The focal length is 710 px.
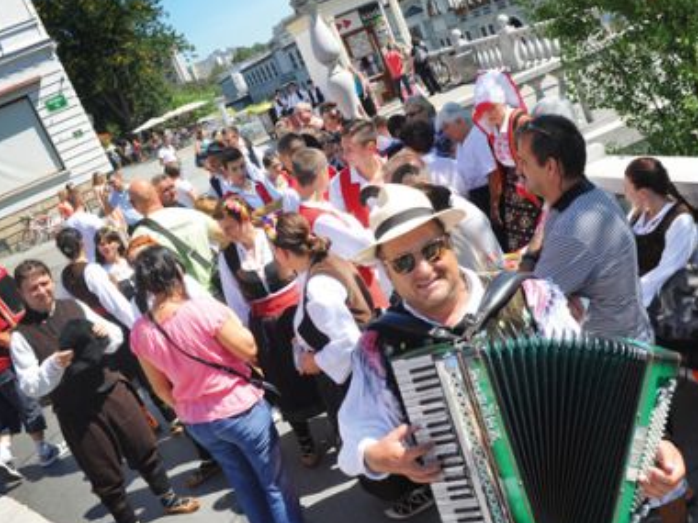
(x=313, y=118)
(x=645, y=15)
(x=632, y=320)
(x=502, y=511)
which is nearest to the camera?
(x=502, y=511)

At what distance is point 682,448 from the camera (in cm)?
372

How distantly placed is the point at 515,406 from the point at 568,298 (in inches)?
38.3

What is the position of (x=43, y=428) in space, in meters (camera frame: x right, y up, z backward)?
(-2.84, -1.56, -6.80)

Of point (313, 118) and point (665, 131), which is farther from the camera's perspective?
point (313, 118)

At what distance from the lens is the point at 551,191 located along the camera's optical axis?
2944mm

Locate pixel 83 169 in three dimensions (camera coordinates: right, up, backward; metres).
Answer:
(-9.72, 3.37, -26.86)

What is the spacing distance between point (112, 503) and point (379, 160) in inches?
122

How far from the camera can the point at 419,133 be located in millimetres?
5662

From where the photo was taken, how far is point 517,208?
506cm

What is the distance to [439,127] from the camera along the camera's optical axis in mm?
5681

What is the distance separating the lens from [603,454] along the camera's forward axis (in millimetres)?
1969

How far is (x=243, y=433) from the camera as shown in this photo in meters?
3.94

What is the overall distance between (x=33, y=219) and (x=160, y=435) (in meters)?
20.9

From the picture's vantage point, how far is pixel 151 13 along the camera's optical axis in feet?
139

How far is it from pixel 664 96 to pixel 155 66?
43.6 metres

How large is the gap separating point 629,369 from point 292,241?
220 centimetres

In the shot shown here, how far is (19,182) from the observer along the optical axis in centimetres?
2658

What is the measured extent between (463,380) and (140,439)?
3.46 m

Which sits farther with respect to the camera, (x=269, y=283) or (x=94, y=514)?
(x=94, y=514)

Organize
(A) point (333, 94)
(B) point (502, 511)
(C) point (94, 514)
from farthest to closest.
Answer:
(A) point (333, 94), (C) point (94, 514), (B) point (502, 511)

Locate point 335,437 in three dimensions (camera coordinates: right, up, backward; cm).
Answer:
(-10, -133, -533)

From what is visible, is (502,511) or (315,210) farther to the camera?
(315,210)
